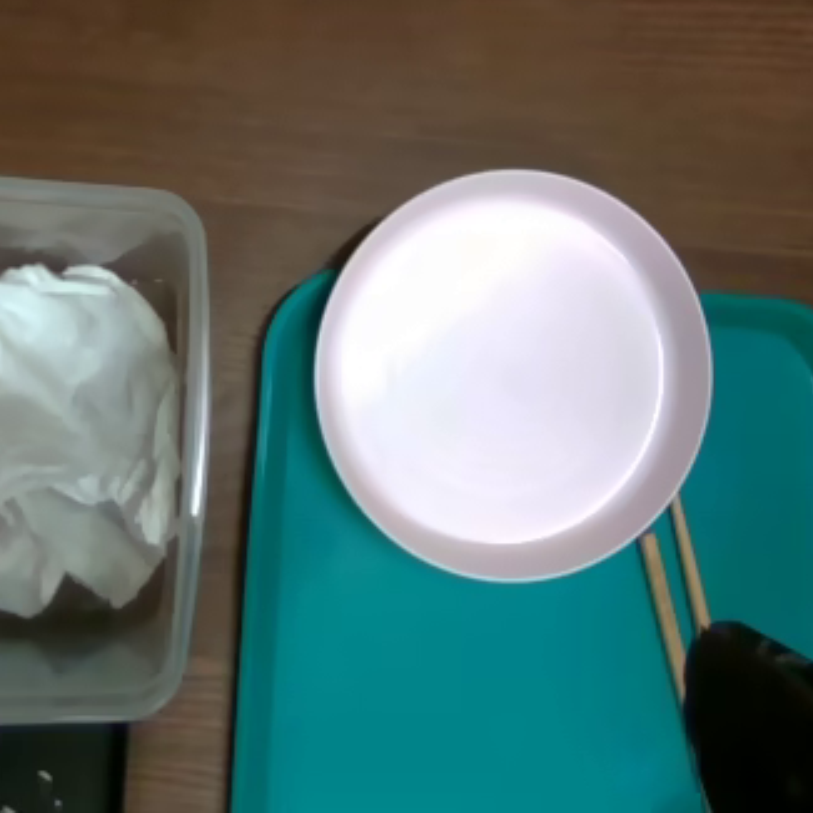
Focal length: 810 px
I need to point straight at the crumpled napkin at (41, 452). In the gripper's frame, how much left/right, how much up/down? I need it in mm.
Left by 112 mm, down by 112 mm

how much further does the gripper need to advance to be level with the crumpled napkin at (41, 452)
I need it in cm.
Roughly 22.2 cm

